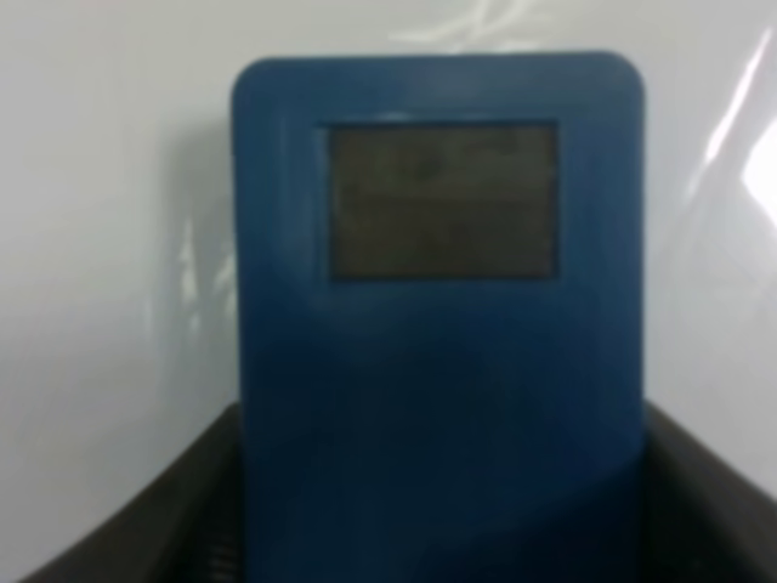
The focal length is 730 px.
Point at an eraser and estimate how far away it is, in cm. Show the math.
Location: (437, 305)
Edge pixels: (239, 319), (641, 318)
Apparent size = sqrt((641 - 239)^2 + (319 - 318)^2) = 402 px
True size ≈ 5.2 cm
Depth = focal length * true size / apparent size = 730 * 5.2 / 402 = 9.4 cm
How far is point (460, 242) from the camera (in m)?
0.094
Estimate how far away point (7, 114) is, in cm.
14.2
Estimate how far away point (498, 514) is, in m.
0.097
